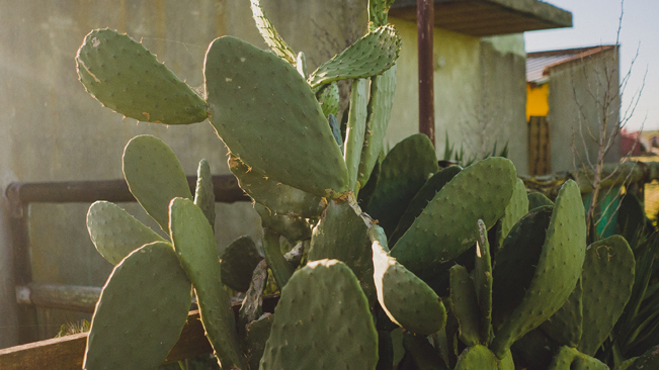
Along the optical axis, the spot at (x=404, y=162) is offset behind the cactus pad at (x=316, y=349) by 59 cm.
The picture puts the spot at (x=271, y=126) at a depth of 196 cm.
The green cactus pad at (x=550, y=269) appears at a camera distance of 183 cm.
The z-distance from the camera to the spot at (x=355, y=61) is 213 cm.
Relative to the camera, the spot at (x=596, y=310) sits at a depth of 211 cm.
